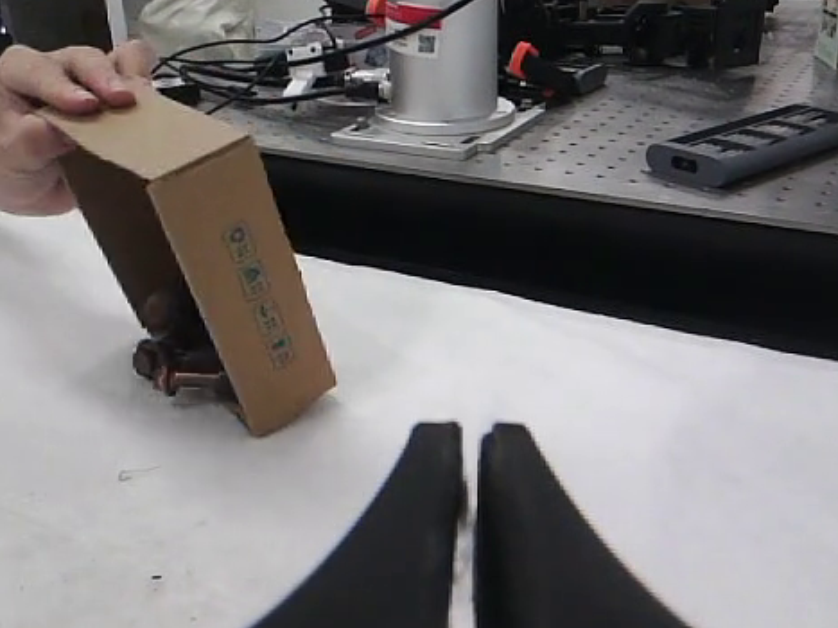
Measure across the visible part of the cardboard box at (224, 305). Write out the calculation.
Actual span ≈ 17.5 cm
Opposite edges: (137, 106), (278, 428)
Apparent span = √((278 - 137)² + (428 - 106)²) = 352 px
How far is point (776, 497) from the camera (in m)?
0.411
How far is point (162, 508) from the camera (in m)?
0.415
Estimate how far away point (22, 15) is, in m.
3.212
